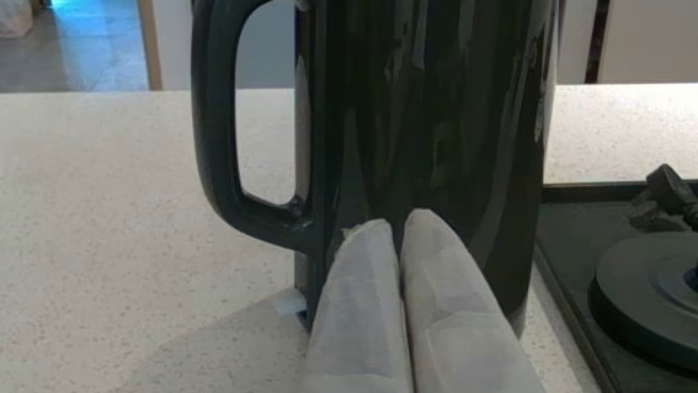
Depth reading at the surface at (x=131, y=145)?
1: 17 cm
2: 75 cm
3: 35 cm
2: 75 cm

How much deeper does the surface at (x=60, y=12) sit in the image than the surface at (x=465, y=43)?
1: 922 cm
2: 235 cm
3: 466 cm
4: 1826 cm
3: 466 cm

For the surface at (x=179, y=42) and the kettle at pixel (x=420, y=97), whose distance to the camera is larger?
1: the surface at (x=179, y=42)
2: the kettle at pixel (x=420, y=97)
1: the surface at (x=179, y=42)

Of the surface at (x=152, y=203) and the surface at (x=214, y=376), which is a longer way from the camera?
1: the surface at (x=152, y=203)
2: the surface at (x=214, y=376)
1: the surface at (x=152, y=203)

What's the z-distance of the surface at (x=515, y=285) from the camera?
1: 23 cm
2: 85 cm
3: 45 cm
3: 45 cm

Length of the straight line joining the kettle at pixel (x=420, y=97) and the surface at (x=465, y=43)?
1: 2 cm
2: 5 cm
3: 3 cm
3: 3 cm

